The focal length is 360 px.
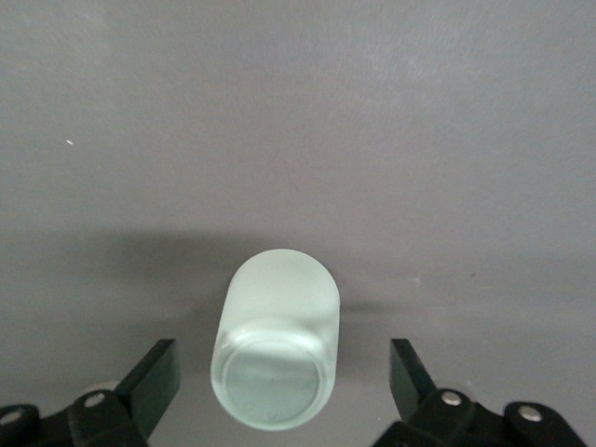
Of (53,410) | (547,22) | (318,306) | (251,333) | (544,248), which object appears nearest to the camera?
(251,333)

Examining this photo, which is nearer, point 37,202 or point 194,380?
point 37,202

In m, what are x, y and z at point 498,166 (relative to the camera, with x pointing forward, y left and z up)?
(0.223, -0.123, 0.037)

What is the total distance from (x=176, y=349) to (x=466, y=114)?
0.205 meters

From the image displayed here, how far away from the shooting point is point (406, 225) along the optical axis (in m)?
0.229

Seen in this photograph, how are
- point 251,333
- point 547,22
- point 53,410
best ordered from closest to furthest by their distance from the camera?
1. point 251,333
2. point 547,22
3. point 53,410

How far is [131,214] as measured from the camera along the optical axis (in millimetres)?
227

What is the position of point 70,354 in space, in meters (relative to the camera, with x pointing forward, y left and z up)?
(0.245, 0.158, -0.089)

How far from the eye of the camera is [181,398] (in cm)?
25.2

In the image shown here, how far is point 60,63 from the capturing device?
0.690 feet

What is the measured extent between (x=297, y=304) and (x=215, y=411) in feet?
0.463

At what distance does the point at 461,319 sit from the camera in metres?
0.241

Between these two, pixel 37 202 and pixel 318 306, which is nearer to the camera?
pixel 318 306

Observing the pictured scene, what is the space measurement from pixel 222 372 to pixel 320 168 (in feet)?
0.424

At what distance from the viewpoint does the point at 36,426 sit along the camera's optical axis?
0.326ft

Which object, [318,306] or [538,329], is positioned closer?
[318,306]

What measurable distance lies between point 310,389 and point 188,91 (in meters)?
0.176

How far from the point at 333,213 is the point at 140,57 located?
0.148 m

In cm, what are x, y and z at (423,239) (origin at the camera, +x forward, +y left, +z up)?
(23.1, -7.9, -1.0)

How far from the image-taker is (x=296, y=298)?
0.175 m

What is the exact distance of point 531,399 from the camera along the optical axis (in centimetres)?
25.3

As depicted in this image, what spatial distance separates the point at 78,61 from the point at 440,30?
212 mm

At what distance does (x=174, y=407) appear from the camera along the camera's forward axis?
0.253 metres
